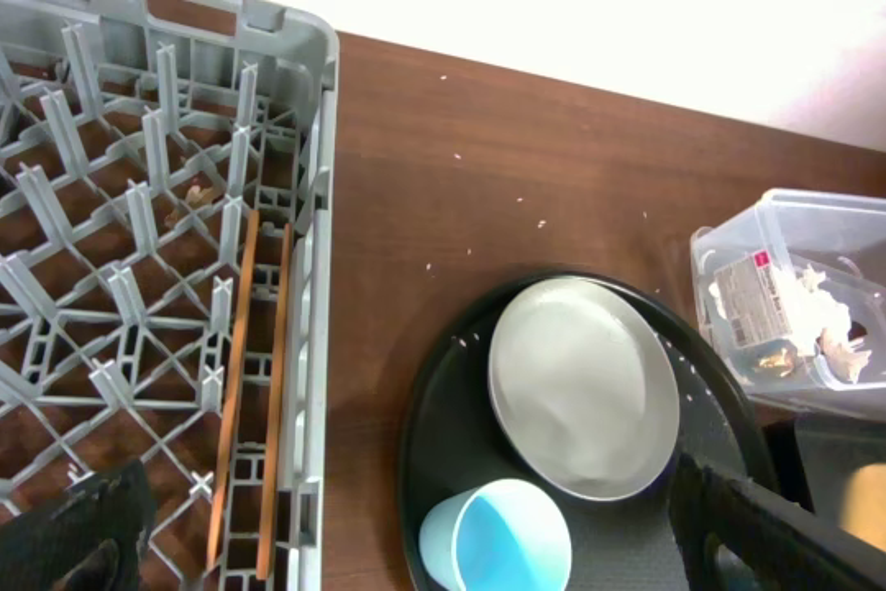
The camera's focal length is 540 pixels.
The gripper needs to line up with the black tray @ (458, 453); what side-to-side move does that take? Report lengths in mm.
right 33
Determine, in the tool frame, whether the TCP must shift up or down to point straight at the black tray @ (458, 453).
down
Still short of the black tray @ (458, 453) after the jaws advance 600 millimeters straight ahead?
no
